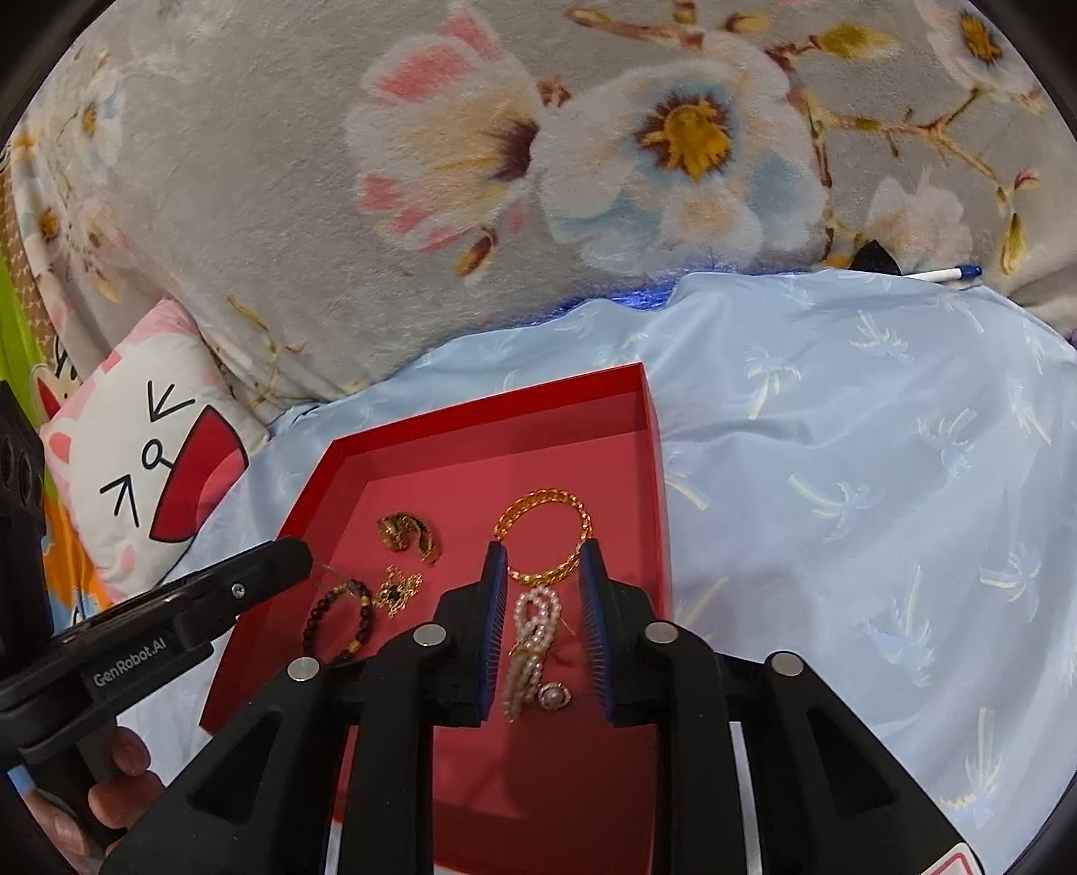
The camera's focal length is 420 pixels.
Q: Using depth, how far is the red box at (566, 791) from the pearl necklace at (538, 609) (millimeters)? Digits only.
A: 88
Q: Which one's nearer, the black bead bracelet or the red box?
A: red box
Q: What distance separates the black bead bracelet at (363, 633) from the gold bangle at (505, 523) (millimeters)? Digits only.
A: 109
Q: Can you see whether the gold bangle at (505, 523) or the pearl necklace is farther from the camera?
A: gold bangle
